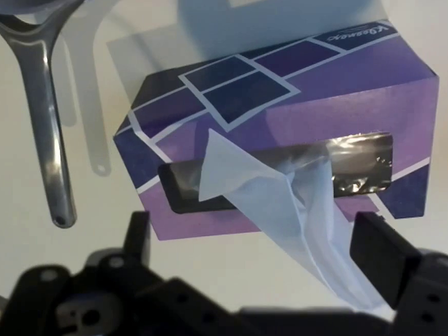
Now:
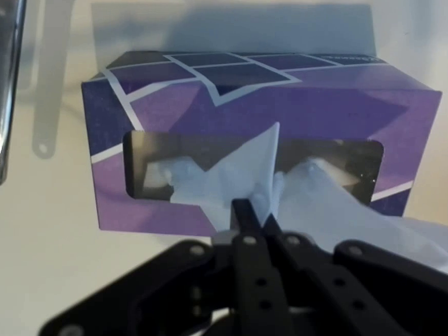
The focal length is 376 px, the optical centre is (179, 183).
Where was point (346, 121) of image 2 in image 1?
[349, 121]
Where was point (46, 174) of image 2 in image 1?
[109, 187]
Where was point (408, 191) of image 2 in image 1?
[427, 166]
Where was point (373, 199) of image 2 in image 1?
[393, 179]
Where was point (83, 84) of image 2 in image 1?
[114, 138]
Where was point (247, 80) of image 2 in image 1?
[249, 102]
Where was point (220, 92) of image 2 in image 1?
[228, 121]
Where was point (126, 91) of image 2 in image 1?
[150, 136]
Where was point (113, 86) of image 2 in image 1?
[138, 134]
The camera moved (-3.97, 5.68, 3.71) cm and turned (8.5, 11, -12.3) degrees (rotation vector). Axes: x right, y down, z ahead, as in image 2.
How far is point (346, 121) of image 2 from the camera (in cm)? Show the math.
Match in image 1: (349, 121)
Lens distortion: small
With the camera's turn undone = (349, 121) rotated by (-8.5, -11, 12.3) degrees = (270, 207)
Disparity in y = 207 − 121 = 86 px
Pixels from centre = 207 − 183 = 24 px
Depth = (focal length × move down − pixels from centre × move ahead) ÷ disparity = (376 × 5.68 − 24 × 3.71) ÷ 86 = (2135.68 − 89.04) ÷ 86 = 2046.64 ÷ 86 = 23.8 cm
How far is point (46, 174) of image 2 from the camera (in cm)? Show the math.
Match in image 1: (109, 187)
Lens distortion: small
With the camera's turn undone = (109, 187) rotated by (-8.5, -11, 12.3) degrees = (24, 221)
Disparity in y = 221 − 174 = 47 px
Pixels from centre = 221 − 183 = 38 px
Depth = (focal length × move down − pixels from centre × move ahead) ÷ disparity = (376 × 5.68 − 38 × 3.71) ÷ 47 = (2135.68 − 140.98) ÷ 47 = 1994.7 ÷ 47 = 42.4 cm
